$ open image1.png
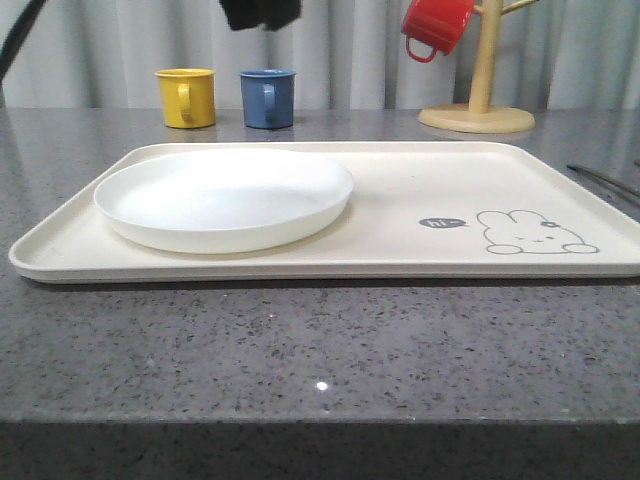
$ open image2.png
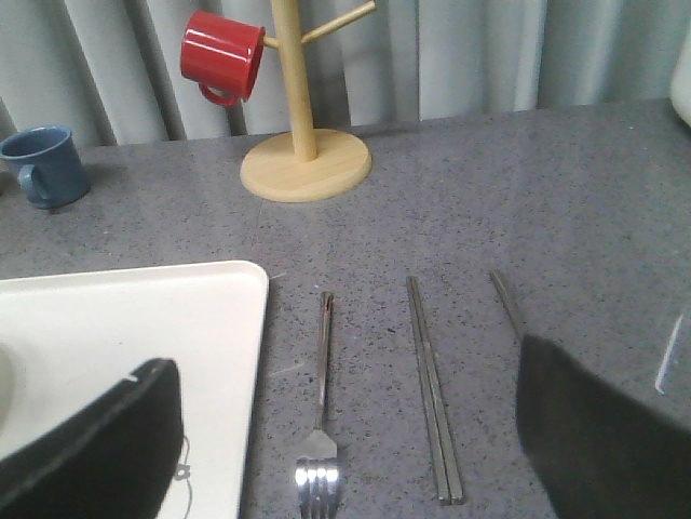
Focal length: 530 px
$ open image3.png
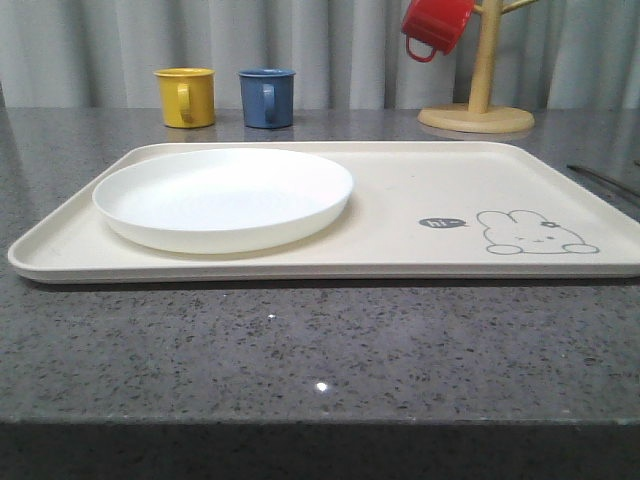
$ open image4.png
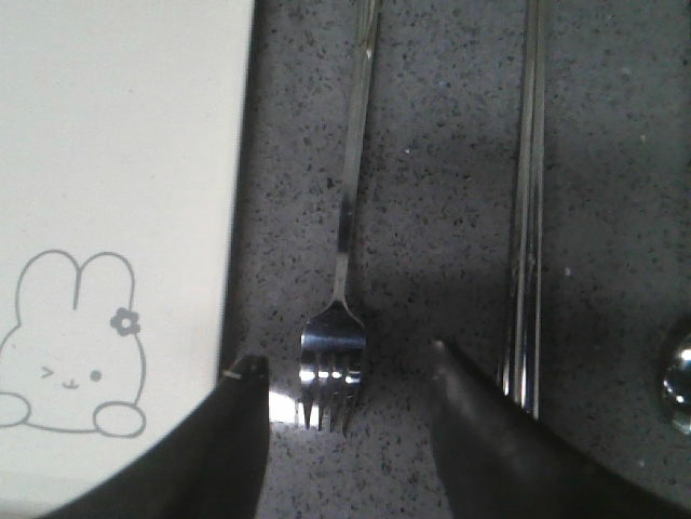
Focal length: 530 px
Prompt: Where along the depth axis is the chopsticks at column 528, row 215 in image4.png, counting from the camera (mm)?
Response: 218

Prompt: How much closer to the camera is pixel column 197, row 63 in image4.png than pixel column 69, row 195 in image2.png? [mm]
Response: 363

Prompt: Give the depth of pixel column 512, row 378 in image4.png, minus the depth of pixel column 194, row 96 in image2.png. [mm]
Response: -467

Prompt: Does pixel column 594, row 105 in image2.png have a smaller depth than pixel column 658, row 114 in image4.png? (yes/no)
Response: No

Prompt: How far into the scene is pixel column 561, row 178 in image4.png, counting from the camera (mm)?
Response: 221

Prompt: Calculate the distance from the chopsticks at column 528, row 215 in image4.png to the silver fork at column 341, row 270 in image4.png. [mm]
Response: 80

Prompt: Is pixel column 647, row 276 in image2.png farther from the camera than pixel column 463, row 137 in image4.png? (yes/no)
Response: Yes

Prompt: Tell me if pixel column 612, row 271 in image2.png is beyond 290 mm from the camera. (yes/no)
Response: Yes

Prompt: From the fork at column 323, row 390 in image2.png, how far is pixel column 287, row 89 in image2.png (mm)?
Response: 330

